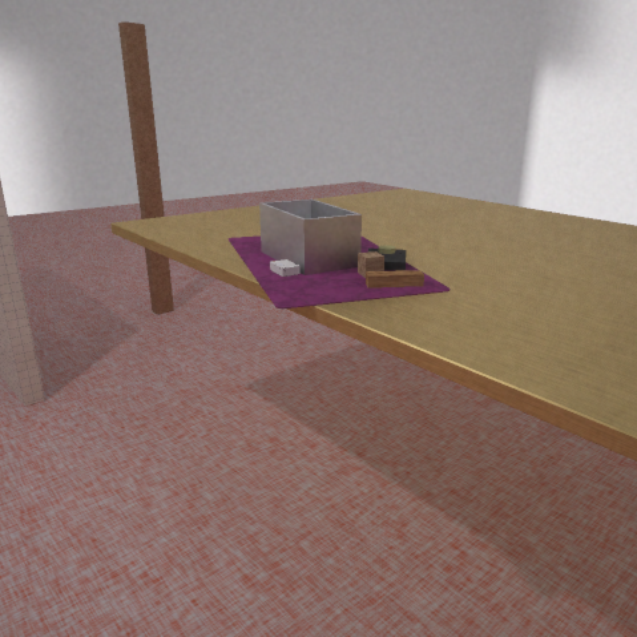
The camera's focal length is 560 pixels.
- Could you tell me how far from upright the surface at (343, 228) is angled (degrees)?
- 0 deg
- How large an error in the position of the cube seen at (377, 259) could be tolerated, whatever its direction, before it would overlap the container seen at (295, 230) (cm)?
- 3.0 centimeters
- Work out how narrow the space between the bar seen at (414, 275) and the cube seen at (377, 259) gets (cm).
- 3.2 centimeters
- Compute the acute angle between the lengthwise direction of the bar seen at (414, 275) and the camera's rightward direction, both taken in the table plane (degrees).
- 6 deg
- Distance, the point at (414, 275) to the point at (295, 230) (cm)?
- 23.8 centimeters
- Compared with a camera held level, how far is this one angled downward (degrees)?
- 21 deg
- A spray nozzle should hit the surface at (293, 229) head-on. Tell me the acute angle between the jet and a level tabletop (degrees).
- 0 deg
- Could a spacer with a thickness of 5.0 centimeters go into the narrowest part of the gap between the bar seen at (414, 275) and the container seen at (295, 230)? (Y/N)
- Y
